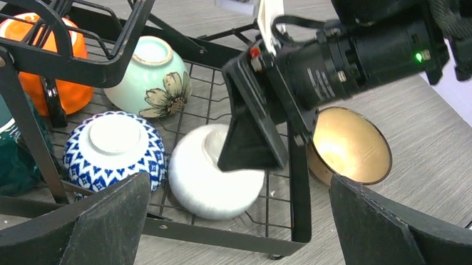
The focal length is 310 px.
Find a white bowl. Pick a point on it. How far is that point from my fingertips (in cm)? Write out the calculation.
Where the fingertips would meet: at (237, 181), depth ≈ 14.9 cm
White bowl: at (216, 194), depth ≈ 32.7 cm
Ahead = object depth − fingertip depth = 32.7 − 14.9 = 17.8 cm
Right of the fingertips ≈ -2.7 cm
Down from the fingertips ≈ 3.5 cm
Straight-line distance = √(ahead² + right² + down²) = √(17.8² + (-2.7)² + 3.5²) = 18.3 cm
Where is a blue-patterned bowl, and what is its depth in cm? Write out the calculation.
Pixel: (115, 149)
Opposite edges: (64, 152), (164, 150)
Size in pixels = √((164 − 64)² + (152 − 150)²) = 100 px
Real size ≈ 10.1 cm
Distance = focal length × real size ÷ size in pixels = 310 × 10.1 ÷ 100 = 31.3 cm
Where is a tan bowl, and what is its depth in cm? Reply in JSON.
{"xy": [348, 149], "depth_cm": 47.6}
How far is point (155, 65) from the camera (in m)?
0.381
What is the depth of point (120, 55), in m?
0.156
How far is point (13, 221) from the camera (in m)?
0.316
